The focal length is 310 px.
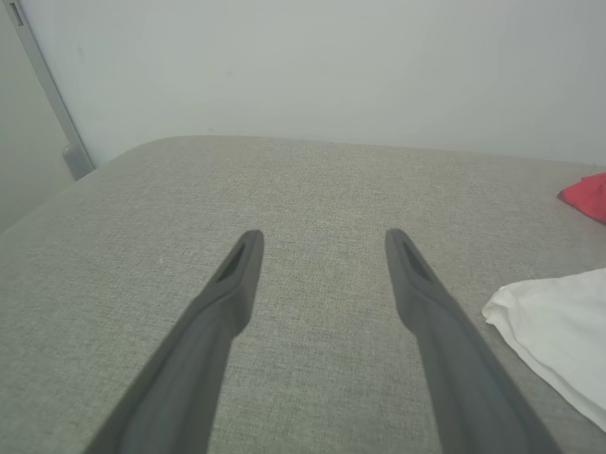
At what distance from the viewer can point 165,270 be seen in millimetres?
235

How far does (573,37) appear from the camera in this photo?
388 millimetres

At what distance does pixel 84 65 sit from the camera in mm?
628

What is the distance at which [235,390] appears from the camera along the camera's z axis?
0.17 m

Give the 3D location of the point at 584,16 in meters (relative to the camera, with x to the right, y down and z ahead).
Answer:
(0.395, -0.299, 0.370)

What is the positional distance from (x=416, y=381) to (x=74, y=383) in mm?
186

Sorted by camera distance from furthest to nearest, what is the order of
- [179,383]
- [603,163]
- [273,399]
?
[603,163] > [273,399] > [179,383]

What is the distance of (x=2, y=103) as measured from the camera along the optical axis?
58.3cm

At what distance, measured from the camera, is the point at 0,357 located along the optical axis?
0.20 metres

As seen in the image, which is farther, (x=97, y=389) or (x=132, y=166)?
(x=132, y=166)

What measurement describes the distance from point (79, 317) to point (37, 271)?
2.96 inches

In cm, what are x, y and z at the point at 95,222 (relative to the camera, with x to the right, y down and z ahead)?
(-18.7, -0.4, 29.5)

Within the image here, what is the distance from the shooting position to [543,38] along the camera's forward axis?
40.1 cm

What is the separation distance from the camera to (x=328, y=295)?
0.672 feet

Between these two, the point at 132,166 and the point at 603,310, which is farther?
the point at 132,166

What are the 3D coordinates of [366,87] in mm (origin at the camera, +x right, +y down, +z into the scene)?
(107, -239, 514)

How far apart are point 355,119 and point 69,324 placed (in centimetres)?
49.5

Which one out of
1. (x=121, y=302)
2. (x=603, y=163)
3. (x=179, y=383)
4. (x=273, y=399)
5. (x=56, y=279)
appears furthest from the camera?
(x=603, y=163)

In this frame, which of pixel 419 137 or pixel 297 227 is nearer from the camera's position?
pixel 297 227

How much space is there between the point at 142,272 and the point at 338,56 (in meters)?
0.44

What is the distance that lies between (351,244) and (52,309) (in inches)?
8.29

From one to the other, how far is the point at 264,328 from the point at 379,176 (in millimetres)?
205

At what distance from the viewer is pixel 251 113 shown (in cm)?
60.0
